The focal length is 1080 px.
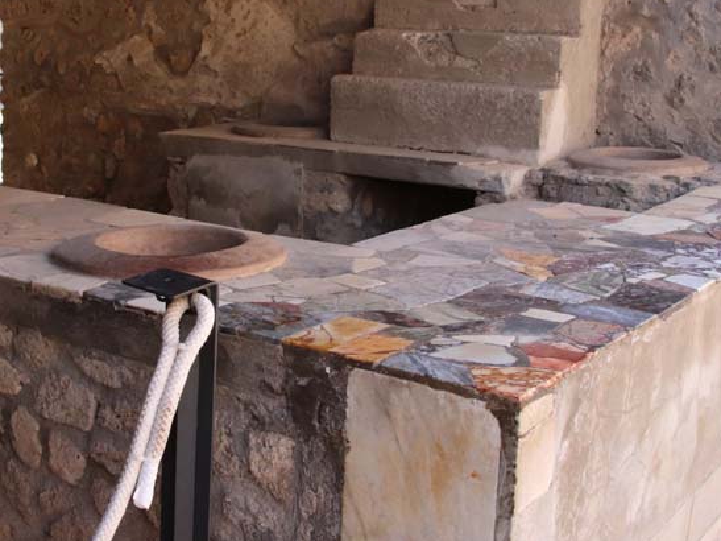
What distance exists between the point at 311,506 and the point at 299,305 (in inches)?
16.3

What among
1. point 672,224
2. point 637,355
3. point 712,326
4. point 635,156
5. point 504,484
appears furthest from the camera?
point 635,156

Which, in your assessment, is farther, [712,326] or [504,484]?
[712,326]

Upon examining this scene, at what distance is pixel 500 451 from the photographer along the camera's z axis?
1655 millimetres

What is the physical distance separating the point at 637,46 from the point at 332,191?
48.6 inches

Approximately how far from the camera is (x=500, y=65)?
12.9 ft

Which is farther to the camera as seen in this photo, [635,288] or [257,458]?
[635,288]

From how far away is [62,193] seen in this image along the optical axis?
5.81m

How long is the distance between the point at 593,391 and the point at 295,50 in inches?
126

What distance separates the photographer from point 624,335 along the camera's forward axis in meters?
1.96

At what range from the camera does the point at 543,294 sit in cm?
227

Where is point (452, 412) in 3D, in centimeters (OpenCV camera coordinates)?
(14, 22, 168)

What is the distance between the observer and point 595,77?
4099 mm

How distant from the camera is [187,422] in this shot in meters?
1.58

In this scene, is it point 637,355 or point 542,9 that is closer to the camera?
point 637,355

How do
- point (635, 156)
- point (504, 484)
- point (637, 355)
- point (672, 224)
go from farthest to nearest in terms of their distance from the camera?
point (635, 156), point (672, 224), point (637, 355), point (504, 484)

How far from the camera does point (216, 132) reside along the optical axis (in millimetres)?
4540

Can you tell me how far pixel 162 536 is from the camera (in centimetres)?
160

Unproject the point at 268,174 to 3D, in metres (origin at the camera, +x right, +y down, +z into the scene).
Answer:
(-0.36, -0.37, 4.15)

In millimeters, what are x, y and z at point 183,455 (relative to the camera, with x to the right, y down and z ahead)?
(-259, 270, 1582)

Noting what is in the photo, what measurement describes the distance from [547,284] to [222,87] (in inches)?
118

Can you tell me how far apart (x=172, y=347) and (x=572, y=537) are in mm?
806

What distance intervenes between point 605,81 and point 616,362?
7.80 feet
